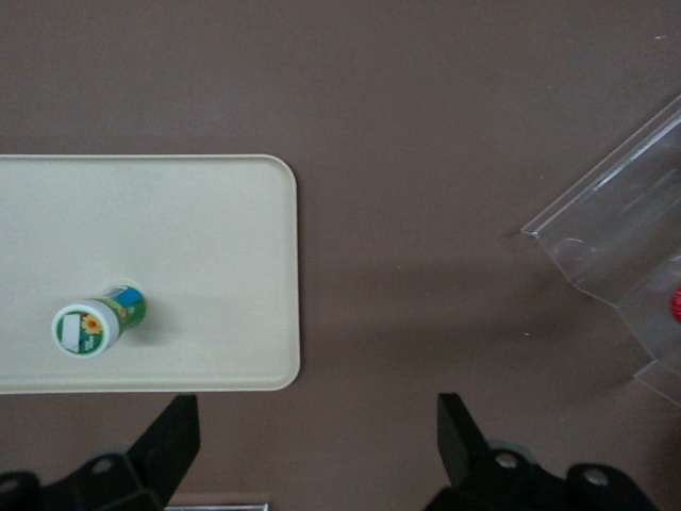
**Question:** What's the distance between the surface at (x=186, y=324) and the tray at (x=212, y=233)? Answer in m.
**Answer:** 0.110m

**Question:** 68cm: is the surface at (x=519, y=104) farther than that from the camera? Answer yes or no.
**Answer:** no

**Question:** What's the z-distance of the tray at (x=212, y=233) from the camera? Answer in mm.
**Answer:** 455mm

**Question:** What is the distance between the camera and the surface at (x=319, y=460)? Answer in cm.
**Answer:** 50.9cm

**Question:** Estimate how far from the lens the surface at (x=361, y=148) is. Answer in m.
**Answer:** 0.446m

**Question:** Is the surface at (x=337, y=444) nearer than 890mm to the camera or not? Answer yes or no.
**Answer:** yes

